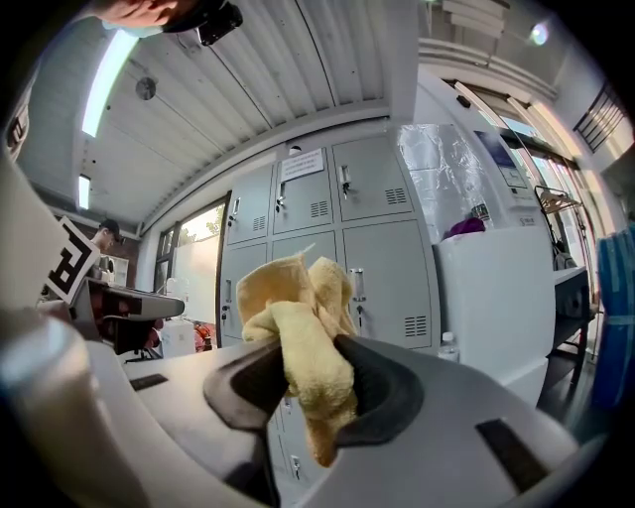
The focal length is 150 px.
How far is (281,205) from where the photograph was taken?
2.088 ft

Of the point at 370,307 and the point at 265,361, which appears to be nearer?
the point at 265,361

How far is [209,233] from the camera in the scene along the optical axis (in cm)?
190.2

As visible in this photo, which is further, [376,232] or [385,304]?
[376,232]

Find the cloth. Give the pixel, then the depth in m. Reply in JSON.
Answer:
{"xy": [298, 326], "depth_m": 0.084}

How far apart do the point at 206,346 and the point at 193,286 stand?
0.896 m

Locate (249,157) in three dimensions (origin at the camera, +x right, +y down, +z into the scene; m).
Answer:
(-0.805, -1.204, 1.504)

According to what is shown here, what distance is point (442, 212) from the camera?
455mm

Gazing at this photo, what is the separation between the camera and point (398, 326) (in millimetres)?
406

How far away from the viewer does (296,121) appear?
1.262 metres

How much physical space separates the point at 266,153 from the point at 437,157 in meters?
1.621

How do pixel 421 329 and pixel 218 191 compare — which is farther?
pixel 218 191

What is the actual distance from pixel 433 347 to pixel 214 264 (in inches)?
86.43

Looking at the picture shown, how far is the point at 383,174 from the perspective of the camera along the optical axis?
519mm

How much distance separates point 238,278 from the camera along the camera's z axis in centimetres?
63.3

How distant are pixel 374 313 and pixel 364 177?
19.91 inches

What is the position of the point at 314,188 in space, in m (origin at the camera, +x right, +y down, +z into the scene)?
(-0.013, -0.298, 0.603)

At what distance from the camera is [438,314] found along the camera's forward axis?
37.3 cm
